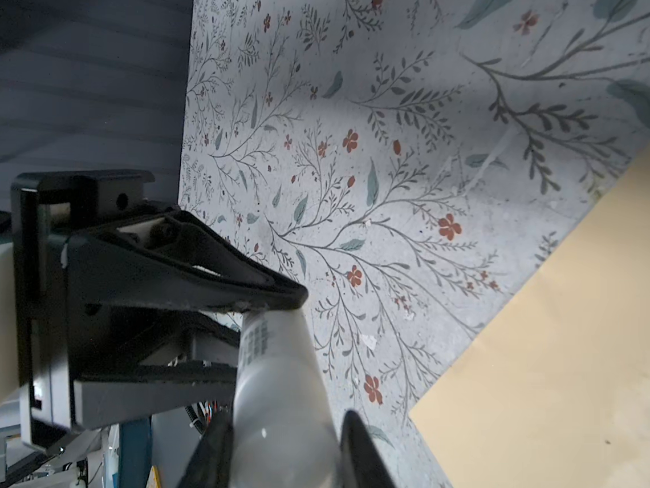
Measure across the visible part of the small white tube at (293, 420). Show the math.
True size ~ 2.2 cm
Edges: (232, 419), (333, 421)
Size in the image = sqrt((333 - 232)**2 + (421 - 419)**2) = 101 px
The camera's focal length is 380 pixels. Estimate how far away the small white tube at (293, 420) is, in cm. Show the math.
Depth = focal length * true size / size in the image = 380 * 2.2 / 101 = 8.3 cm
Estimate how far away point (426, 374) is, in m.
0.23
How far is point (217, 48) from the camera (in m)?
0.54
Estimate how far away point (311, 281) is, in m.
0.34
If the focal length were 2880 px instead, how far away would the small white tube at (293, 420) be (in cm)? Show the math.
Depth = focal length * true size / size in the image = 2880 * 2.2 / 101 = 62.7 cm
